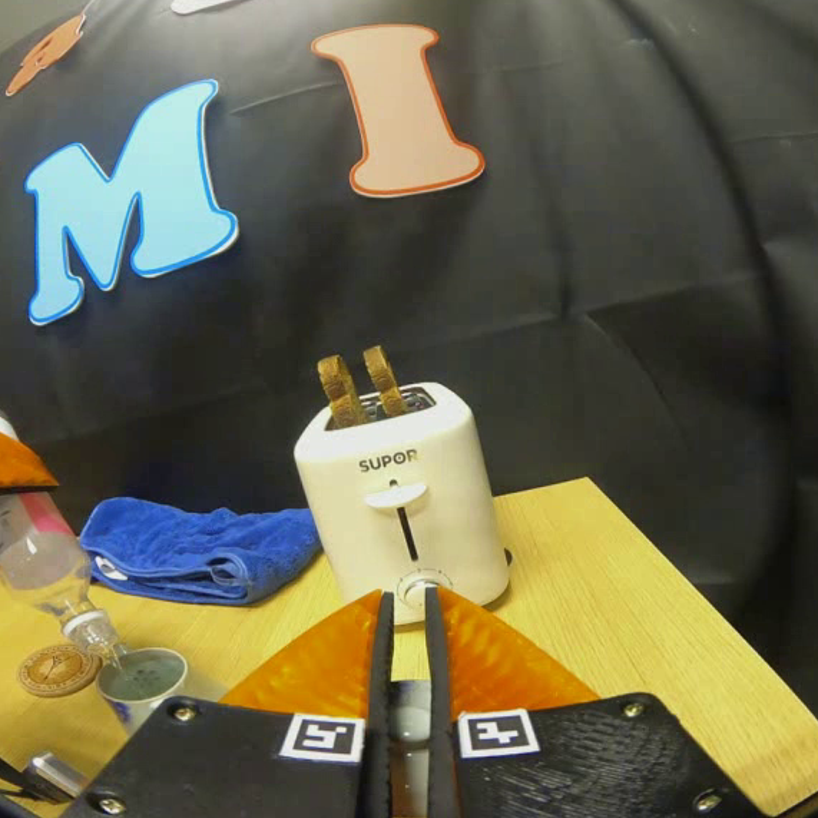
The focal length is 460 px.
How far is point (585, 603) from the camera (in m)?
0.269
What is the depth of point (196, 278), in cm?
47.6
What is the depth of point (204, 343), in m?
0.495
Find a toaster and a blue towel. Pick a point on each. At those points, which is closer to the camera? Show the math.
Toaster: pixel (391, 470), depth ≈ 26.4 cm
Blue towel: pixel (181, 556), depth ≈ 41.4 cm
Depths: 26.4 < 41.4
Closer: toaster
